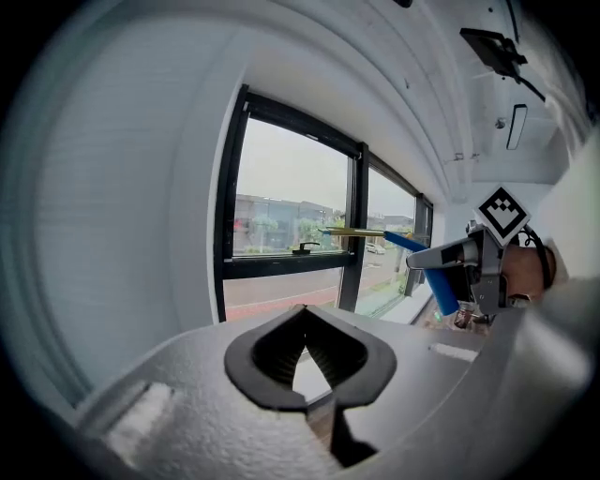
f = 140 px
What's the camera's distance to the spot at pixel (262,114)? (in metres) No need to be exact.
Its depth is about 0.56 m.
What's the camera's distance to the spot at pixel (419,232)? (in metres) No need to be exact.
Its depth is about 1.91 m.
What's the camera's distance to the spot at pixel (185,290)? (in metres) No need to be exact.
Its depth is about 0.27 m.
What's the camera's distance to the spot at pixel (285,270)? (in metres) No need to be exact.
Its depth is about 0.73 m.
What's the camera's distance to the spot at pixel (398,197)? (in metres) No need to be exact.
Its depth is about 1.50 m.
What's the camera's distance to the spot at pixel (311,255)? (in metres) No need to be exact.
Its depth is about 0.83 m.
